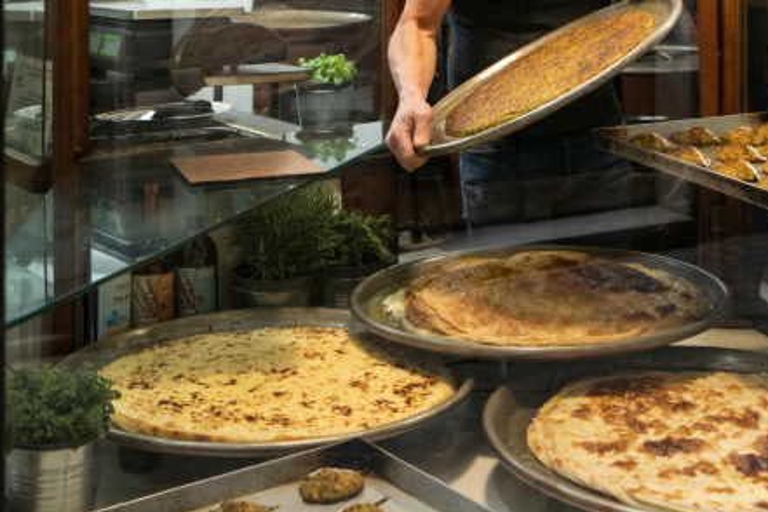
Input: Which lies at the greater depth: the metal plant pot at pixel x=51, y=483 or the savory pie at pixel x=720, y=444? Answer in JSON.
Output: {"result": "savory pie"}
